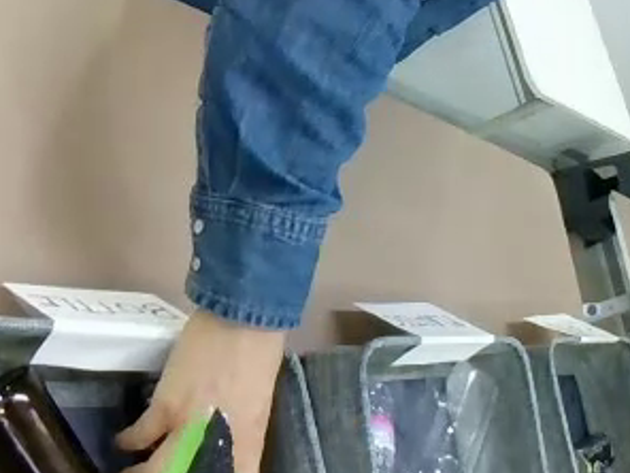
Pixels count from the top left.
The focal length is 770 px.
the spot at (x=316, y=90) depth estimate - 47.0 cm.
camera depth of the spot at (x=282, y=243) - 48.4 cm.
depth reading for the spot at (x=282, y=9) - 46.3 cm.
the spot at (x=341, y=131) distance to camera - 49.2 cm.
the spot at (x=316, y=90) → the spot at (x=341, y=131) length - 3.5 cm.
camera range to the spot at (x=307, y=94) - 47.2 cm.
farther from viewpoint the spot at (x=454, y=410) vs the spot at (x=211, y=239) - The spot at (x=454, y=410).
